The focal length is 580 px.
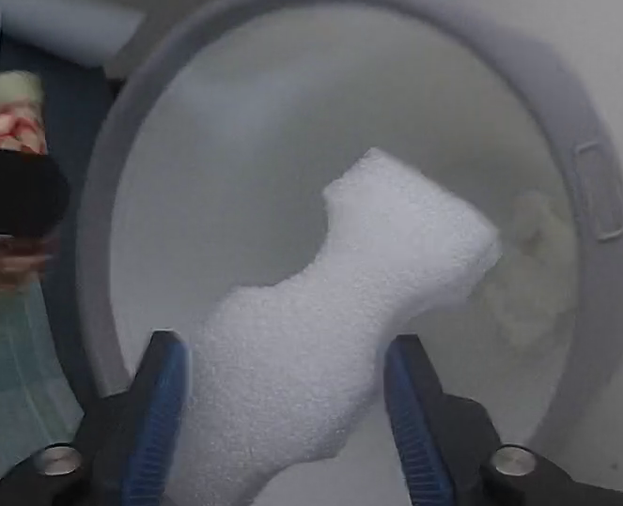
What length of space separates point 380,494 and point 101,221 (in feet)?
0.466

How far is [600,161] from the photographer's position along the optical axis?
13.1 cm

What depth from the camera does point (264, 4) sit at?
17.2 centimetres

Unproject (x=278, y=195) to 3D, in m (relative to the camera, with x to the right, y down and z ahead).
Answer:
(-0.013, -0.023, 0.234)

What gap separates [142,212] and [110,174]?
2.0 centimetres

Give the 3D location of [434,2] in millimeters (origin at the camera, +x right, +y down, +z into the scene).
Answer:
(35, -69, 147)

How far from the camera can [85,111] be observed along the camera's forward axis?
1.135 feet

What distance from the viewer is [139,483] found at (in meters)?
0.076

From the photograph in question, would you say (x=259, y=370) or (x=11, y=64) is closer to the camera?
(x=259, y=370)

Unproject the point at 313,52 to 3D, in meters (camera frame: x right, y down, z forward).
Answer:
(0.001, -0.067, 0.187)

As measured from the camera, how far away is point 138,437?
8.2 centimetres

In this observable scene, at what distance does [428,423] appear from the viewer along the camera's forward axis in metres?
0.086

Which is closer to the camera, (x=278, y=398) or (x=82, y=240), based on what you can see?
(x=278, y=398)

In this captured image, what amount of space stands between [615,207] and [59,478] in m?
0.133

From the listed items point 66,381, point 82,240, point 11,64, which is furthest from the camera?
point 11,64

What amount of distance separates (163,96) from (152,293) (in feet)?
0.253

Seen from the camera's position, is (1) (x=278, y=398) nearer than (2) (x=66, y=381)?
Yes

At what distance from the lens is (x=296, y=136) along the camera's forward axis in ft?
0.715

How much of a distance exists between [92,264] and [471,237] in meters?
0.146

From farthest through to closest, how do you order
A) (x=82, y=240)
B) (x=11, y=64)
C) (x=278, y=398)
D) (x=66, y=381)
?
(x=11, y=64)
(x=66, y=381)
(x=82, y=240)
(x=278, y=398)

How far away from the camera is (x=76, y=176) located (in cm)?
32.2

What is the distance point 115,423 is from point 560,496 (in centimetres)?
6.5

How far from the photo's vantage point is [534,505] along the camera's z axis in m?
0.065
